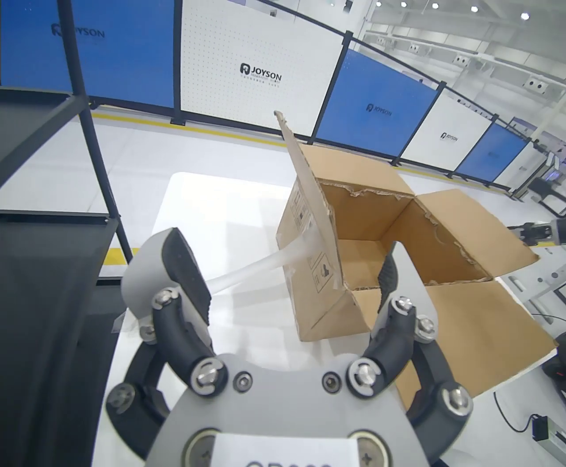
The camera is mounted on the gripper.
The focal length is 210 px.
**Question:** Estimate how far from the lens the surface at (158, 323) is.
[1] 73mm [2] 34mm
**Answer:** 1

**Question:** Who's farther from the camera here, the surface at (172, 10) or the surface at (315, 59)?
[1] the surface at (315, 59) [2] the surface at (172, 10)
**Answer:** 1

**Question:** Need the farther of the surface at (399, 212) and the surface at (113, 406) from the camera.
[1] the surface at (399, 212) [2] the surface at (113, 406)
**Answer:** 1

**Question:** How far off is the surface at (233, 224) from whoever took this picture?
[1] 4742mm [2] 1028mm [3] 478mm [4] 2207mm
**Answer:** 3

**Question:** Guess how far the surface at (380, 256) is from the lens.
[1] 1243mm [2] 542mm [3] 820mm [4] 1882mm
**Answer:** 2

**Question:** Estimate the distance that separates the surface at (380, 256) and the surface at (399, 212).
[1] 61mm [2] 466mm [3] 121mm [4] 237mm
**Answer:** 3

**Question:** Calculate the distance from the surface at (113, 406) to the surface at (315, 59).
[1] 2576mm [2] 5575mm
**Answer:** 1

